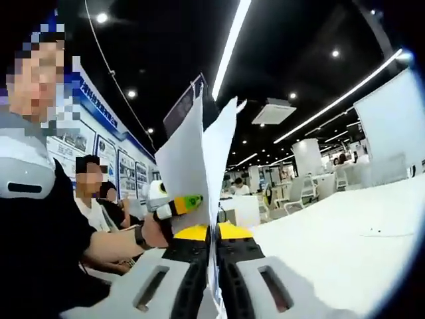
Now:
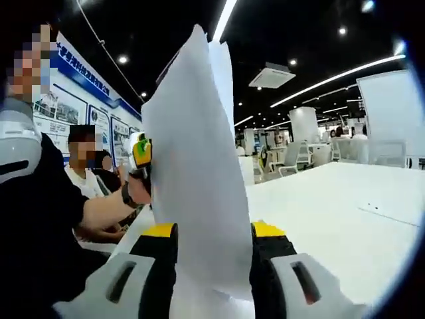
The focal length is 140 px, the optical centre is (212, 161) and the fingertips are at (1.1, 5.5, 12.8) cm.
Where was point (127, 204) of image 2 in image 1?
[139, 245]
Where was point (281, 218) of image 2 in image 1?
[286, 255]
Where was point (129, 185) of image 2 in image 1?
[145, 227]
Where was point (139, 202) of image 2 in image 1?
[152, 245]
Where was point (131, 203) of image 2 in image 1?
[144, 245]
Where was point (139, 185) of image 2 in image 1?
[157, 230]
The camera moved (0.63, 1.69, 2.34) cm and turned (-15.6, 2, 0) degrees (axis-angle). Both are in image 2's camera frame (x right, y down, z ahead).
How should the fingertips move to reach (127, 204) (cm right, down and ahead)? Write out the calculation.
In image 1: (139, 245)
Lens distortion: too large to triangulate
Depth ≈ 27.9 cm
Right of the camera ≈ -20.6 cm
Down from the camera ≈ 10.2 cm
Offset = (right, down, depth) - fingertips = (-20.6, 10.2, 27.9) - (1.1, 5.5, 12.8) = (-21.7, 4.7, 15.1) cm
Would the fingertips close on that exact spot? no
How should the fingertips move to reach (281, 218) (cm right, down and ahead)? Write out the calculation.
In image 1: (286, 255)
Lens distortion: too large to triangulate
Depth ≈ 29.0 cm
Right of the camera ≈ 16.7 cm
Down from the camera ≈ 13.7 cm
Offset = (right, down, depth) - fingertips = (16.7, 13.7, 29.0) - (1.1, 5.5, 12.8) = (15.6, 8.2, 16.2) cm
Would the fingertips close on that exact spot? no
